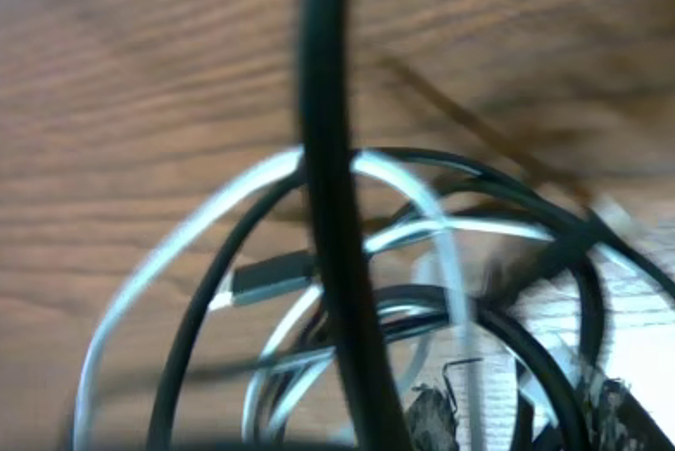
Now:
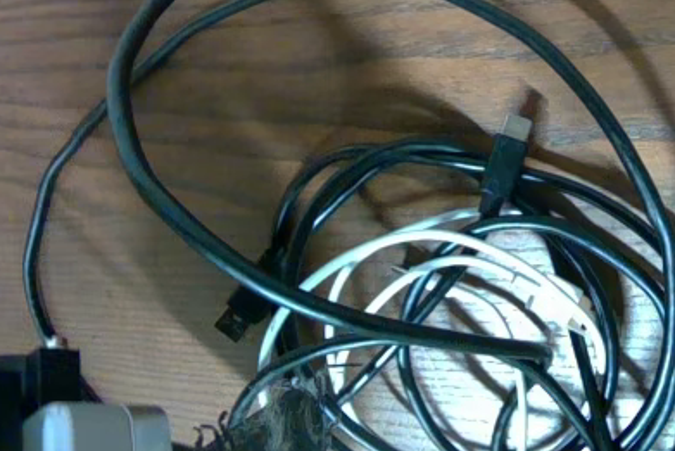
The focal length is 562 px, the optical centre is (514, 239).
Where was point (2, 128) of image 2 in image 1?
[114, 223]
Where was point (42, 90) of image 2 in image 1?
[151, 181]
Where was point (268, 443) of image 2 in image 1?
on the gripper
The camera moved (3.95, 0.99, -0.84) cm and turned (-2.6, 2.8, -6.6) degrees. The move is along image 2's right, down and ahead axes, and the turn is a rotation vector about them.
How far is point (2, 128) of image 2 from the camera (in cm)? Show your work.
In image 1: (114, 223)
Lens distortion: small
Without the rotation = (114, 223) rotated by (2.6, -2.8, 6.6) degrees = (76, 147)
Parallax in x = 76 − 2 = 74 px
Pixels from centre = 76 − 514 = -438 px
Depth = (focal length × move right − pixels from centre × move ahead) ÷ parallax = (562 × 3.95 − (-438) × (-0.84)) ÷ 74 = (2219.9 − 367.92) ÷ 74 = 1851.98 ÷ 74 = 25.0 cm
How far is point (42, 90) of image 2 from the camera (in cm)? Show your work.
In image 1: (151, 181)
Lens distortion: small
Without the rotation = (151, 181) rotated by (2.6, -2.8, 6.6) degrees = (119, 108)
Parallax in x = 119 − 42 = 77 px
Pixels from centre = 119 − 514 = -395 px
Depth = (focal length × move right − pixels from centre × move ahead) ÷ parallax = (562 × 3.95 − (-395) × (-0.84)) ÷ 77 = (2219.9 − 331.8) ÷ 77 = 1888.1 ÷ 77 = 24.5 cm
